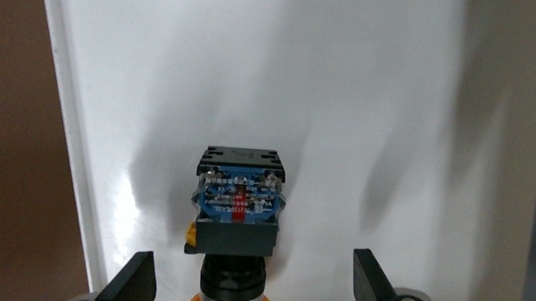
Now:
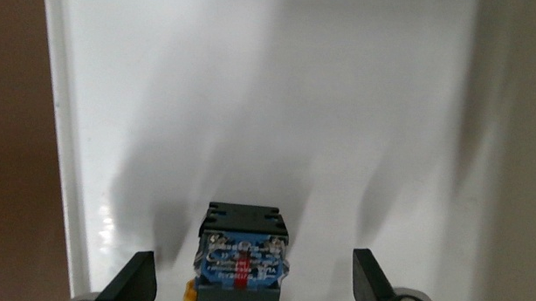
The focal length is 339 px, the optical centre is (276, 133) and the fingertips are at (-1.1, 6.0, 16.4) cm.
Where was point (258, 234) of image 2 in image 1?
[253, 167]
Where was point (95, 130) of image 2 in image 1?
[95, 76]
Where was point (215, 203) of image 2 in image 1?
[213, 147]
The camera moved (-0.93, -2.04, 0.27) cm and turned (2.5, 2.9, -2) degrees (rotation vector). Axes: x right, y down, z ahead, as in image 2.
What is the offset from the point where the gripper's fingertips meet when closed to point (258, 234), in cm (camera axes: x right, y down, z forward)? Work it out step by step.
Same point in image 1: (253, 167)
Lens distortion: small
With the camera's turn undone = (253, 167) rotated by (-2.5, -2.9, 2) degrees = (234, 181)
Parallax in y = 181 - 234 = -53 px
Pixels from centre = 181 - 133 = 48 px
Depth = (focal length × move down - pixels from centre × move ahead) / parallax = (339 × (-2.04) - 48 × 0.27) / (-53) = (-691.56 - 12.96) / (-53) = -704.52 / (-53) = 13.3 cm
Right of the camera = (x - centre x) × depth / focal length = (258 - 276) × 13.3 / 339 = -0.7 cm
Down from the camera = (y - centre y) × depth / focal length = (234 - 133) × 13.3 / 339 = 4.0 cm
From the fingertips = (right, down, depth) - fingertips = (-0.7, 4.0, 13.3) - (-1.1, 6.0, 16.4) = (0.4, -2.0, -3.1) cm
Between the fingers? no
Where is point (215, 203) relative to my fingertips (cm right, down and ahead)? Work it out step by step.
Same point in image 1: (213, 147)
Lens distortion: small
With the camera's turn undone = (213, 147) rotated by (-2.5, -2.9, 2) degrees = (194, 160)
Parallax in y = 160 - 203 = -43 px
Pixels from centre = 160 - 133 = 27 px
Depth = (focal length × move down - pixels from centre × move ahead) / parallax = (339 × (-2.04) - 27 × 0.27) / (-43) = (-691.56 - 7.29) / (-43) = -698.85 / (-43) = 16.3 cm
Right of the camera = (x - centre x) × depth / focal length = (215 - 276) × 16.3 / 339 = -2.9 cm
Down from the camera = (y - centre y) × depth / focal length = (203 - 133) × 16.3 / 339 = 3.4 cm
From the fingertips = (right, down, depth) - fingertips = (-2.9, 3.4, 16.3) - (-1.1, 6.0, 16.4) = (-1.8, -2.6, -0.1) cm
Between the fingers? no
